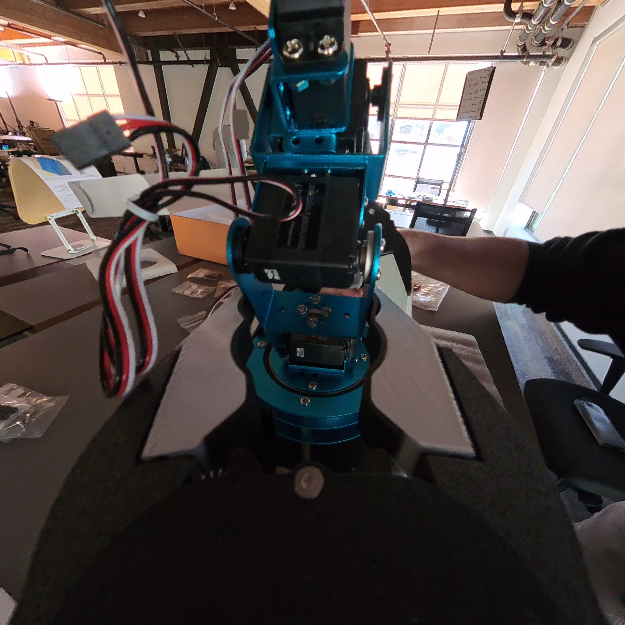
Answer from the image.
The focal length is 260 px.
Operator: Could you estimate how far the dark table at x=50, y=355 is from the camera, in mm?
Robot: 305
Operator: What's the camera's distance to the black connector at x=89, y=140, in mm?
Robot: 62
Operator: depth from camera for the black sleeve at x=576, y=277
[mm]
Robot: 320
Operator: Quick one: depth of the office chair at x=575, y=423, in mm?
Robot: 1035
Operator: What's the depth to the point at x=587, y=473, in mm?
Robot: 875
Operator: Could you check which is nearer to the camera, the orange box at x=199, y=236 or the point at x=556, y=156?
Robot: orange box at x=199, y=236
